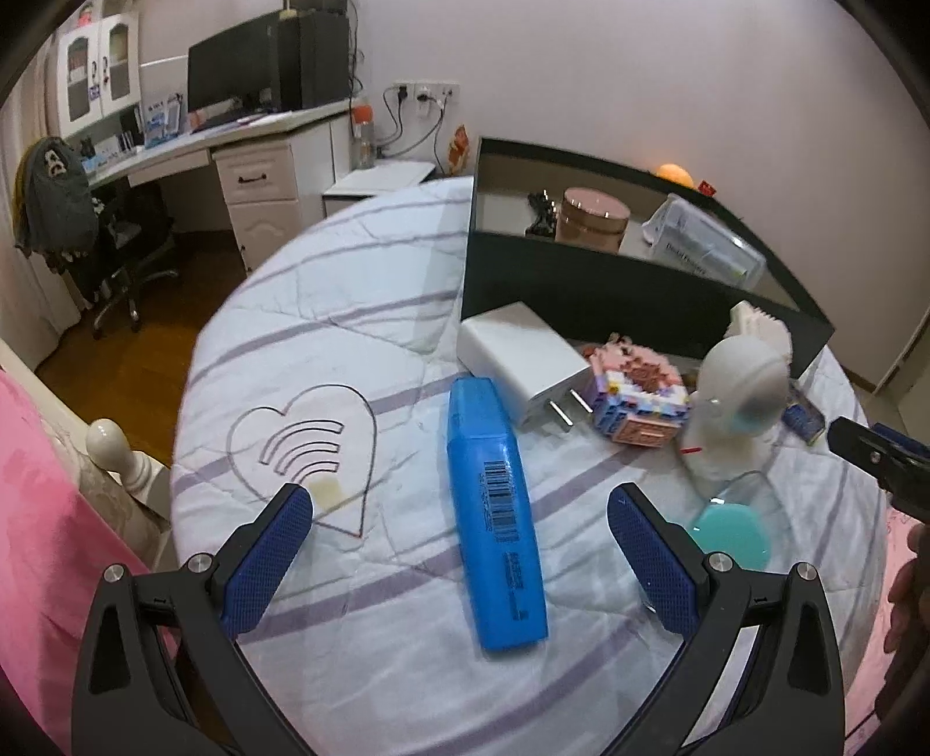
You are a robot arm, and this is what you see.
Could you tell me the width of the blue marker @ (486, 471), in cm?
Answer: 2.4 cm
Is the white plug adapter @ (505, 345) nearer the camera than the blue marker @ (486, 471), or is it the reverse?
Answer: the blue marker
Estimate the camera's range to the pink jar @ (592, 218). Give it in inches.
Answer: 7.3 in
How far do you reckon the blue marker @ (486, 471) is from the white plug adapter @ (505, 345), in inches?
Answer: 2.2 in
